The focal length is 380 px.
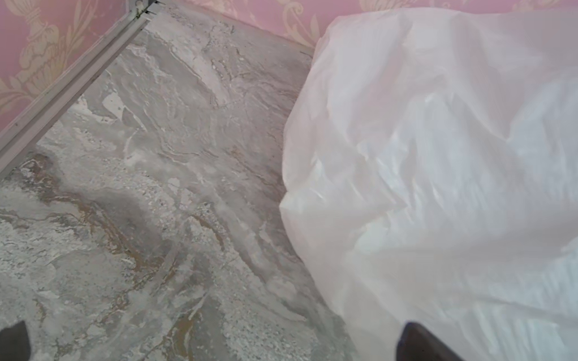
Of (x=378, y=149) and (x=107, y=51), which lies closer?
(x=378, y=149)

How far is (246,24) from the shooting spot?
526 millimetres

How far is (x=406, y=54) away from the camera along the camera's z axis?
290mm

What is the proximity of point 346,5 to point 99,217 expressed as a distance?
385 millimetres

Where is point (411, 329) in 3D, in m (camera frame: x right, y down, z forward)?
(0.027, 0.032, 0.102)

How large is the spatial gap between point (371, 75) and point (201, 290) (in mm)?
198

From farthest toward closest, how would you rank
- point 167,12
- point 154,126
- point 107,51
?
point 167,12 → point 107,51 → point 154,126

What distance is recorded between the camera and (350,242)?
10.27 inches

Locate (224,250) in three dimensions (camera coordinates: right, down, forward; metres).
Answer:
(-0.055, 0.053, 0.320)

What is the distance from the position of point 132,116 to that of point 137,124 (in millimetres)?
11

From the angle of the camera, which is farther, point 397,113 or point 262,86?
point 262,86

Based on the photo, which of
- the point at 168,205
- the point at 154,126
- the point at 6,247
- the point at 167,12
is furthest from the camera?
the point at 167,12

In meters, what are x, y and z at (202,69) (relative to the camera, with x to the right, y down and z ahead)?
(-0.104, -0.123, 0.431)

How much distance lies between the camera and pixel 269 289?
0.316 meters

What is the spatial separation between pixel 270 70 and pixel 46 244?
0.308m

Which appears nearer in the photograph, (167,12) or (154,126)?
(154,126)

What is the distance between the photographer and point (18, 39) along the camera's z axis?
0.327m

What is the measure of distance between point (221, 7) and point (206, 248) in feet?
1.177

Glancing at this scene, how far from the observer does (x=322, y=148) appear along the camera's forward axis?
0.286 meters

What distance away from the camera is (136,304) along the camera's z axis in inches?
10.82

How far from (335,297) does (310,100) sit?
0.435 ft

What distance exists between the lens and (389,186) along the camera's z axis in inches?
10.55

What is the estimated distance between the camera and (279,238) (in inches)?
13.49
